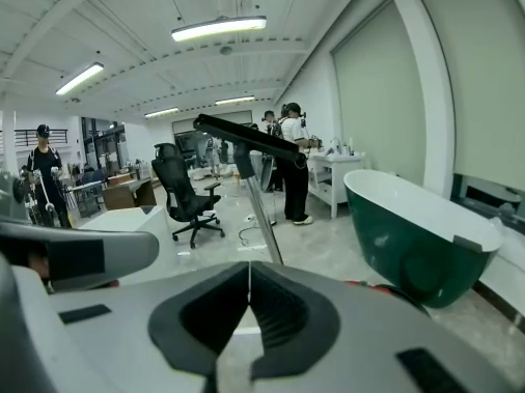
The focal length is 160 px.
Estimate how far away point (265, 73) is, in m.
3.588
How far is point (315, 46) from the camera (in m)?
2.239
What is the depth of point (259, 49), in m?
2.252
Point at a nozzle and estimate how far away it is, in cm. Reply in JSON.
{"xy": [244, 139], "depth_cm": 36.2}
